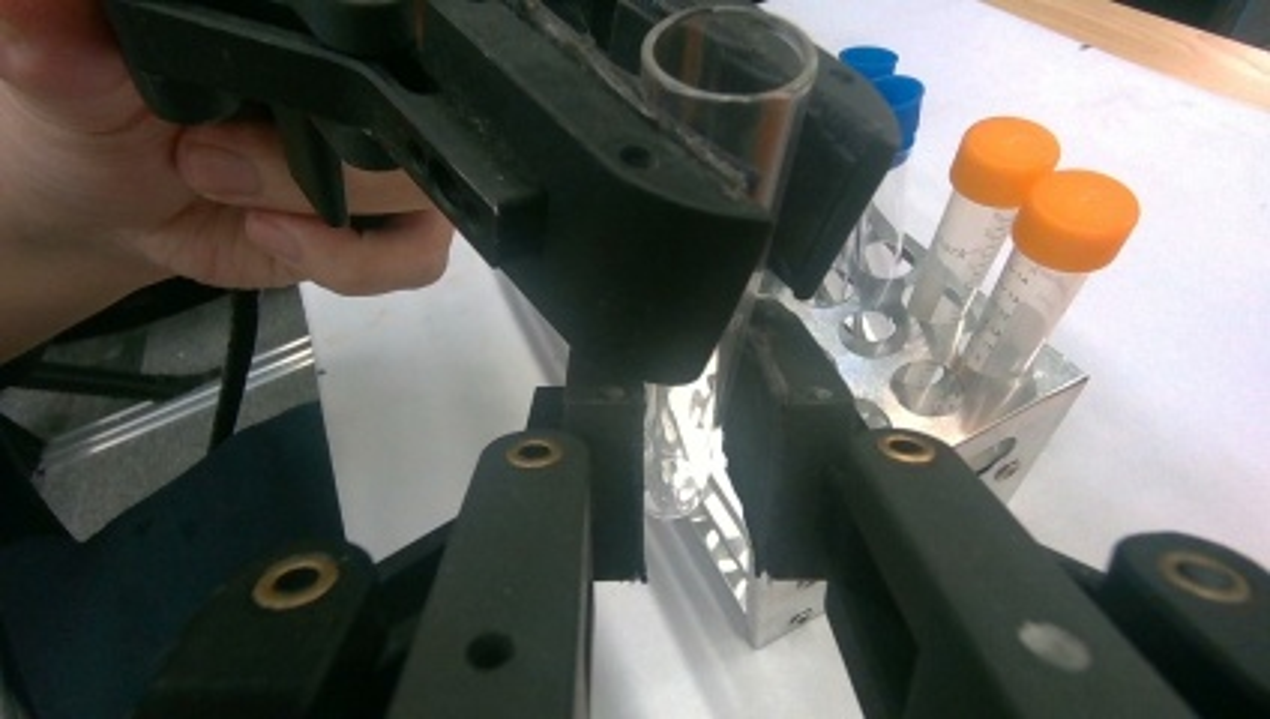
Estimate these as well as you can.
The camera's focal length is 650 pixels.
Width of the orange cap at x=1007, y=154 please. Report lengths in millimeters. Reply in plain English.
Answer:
To grasp the orange cap at x=1007, y=154, the gripper must open about 18 millimeters.
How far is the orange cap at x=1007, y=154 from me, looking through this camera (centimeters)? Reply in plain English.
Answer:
From the viewpoint of this photo, the orange cap at x=1007, y=154 is 14.4 centimeters away.
